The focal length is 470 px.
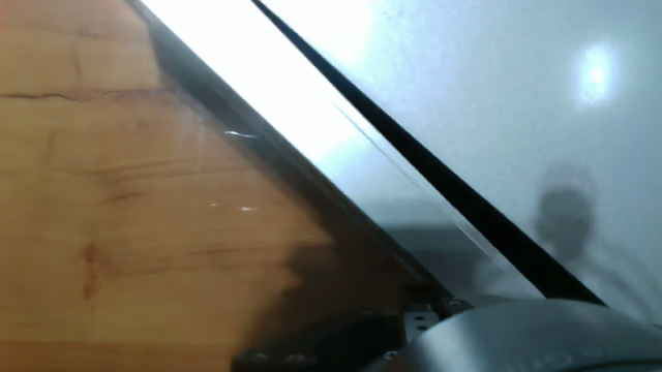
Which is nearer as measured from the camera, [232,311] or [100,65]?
[100,65]

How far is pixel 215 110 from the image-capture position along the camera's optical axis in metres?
0.433

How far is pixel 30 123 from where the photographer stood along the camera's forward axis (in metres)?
0.408

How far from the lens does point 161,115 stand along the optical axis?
425mm

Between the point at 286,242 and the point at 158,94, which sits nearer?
the point at 158,94

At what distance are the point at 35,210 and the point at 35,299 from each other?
0.081m

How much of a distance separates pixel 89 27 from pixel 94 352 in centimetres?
29.3

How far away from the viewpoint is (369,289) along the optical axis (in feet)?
1.564

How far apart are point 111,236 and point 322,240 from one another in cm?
19.4

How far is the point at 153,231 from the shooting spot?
0.434 m

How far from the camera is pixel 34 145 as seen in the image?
16.14 inches

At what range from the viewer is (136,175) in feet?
1.399

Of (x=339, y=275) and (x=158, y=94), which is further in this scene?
(x=339, y=275)

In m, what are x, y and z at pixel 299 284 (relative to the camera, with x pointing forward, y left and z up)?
(0.463, 0.038, -0.096)

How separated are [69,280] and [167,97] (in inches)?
7.38

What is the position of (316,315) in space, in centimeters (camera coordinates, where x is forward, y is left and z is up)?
(46.9, 2.2, -12.8)

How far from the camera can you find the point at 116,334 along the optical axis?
436 mm

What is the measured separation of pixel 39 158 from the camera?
0.412m

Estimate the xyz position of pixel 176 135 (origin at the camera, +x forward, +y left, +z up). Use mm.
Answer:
(429, 148, 48)

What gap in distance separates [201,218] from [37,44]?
0.203 metres

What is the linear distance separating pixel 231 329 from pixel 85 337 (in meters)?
0.131
